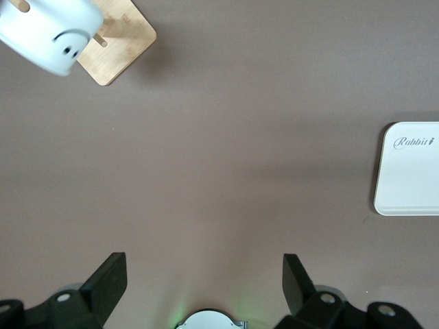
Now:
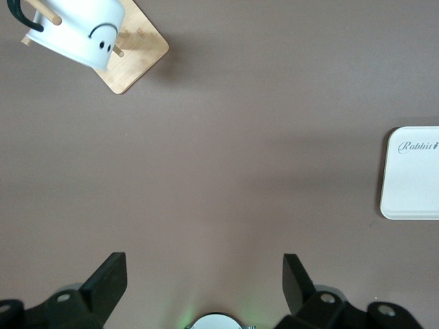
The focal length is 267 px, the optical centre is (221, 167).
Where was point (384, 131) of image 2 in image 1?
[380, 126]
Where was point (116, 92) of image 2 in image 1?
[101, 84]
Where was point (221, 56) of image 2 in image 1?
[213, 46]
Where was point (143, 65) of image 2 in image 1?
[129, 55]
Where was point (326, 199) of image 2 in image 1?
[320, 195]
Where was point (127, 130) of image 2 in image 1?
[113, 124]
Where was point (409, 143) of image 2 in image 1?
[405, 139]
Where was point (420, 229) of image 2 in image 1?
[412, 224]
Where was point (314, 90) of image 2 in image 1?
[310, 83]
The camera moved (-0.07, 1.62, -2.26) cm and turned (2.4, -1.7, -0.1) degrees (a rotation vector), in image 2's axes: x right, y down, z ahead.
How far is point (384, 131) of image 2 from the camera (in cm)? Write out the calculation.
Match in image 1: (380, 126)
Lens distortion: small
Without the rotation = (380, 126) rotated by (-2.4, 1.7, 0.1) degrees = (390, 137)
Parallax in x = 390 - 384 = 6 px, too small to triangulate
Depth by eye ~ 59.7 cm
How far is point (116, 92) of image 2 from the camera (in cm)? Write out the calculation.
Match in image 1: (101, 84)
Lens distortion: small
Without the rotation = (101, 84) rotated by (-2.4, 1.7, 0.1) degrees = (112, 97)
Parallax in y = 97 - 92 = 5 px, too small to triangulate
Depth by eye ~ 59.3 cm
